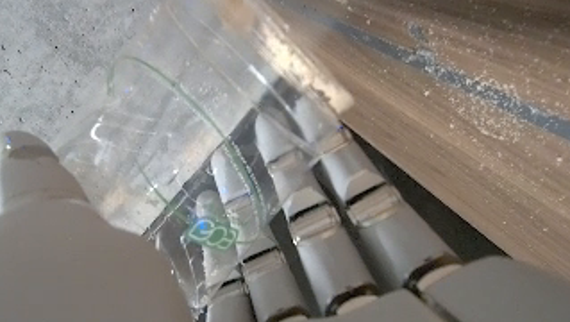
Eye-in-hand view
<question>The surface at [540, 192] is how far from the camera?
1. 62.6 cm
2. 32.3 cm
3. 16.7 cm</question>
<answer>2</answer>
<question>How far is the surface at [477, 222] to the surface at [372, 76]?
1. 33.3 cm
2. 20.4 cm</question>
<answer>2</answer>
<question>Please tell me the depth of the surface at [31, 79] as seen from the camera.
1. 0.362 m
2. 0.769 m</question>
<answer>2</answer>
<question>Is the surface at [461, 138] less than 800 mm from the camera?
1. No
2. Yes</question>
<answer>2</answer>
